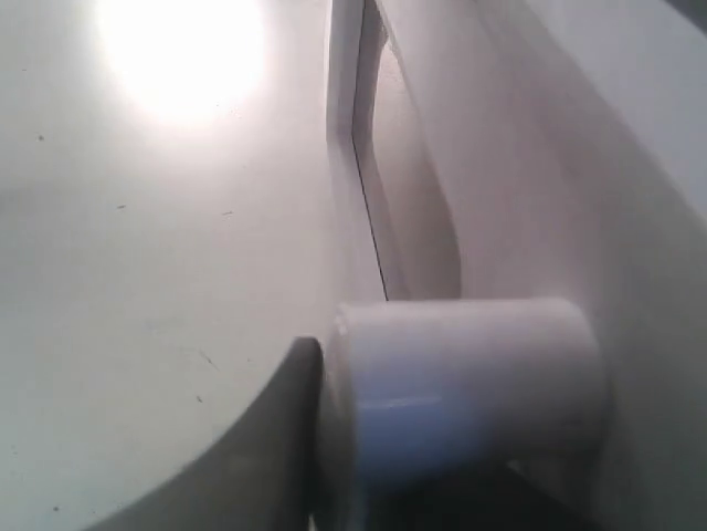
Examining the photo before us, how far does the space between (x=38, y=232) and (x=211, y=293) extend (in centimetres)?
13.7

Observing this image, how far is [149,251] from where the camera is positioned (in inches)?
14.96

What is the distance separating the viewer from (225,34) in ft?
2.04

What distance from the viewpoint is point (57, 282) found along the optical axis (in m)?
0.36

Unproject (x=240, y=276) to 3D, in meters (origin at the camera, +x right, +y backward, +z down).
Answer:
(-0.076, -0.370, 0.023)

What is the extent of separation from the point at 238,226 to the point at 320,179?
8.3 centimetres

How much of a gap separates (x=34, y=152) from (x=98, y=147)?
0.160ft

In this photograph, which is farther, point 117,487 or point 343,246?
point 343,246

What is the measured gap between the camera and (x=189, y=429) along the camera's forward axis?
291 mm

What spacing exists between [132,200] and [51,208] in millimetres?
56

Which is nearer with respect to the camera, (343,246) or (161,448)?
(161,448)

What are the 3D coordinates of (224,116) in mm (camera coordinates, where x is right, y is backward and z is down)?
(-117, -505, -115)

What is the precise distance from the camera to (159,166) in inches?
17.58

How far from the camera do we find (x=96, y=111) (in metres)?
0.50

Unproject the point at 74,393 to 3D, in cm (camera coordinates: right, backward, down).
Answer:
(-15.3, -30.3, 8.4)

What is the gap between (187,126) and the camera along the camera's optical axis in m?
0.49

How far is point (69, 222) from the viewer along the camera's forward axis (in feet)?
1.29

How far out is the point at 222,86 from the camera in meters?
0.54

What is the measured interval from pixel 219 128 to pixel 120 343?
0.23 metres

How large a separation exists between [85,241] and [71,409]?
0.13 metres
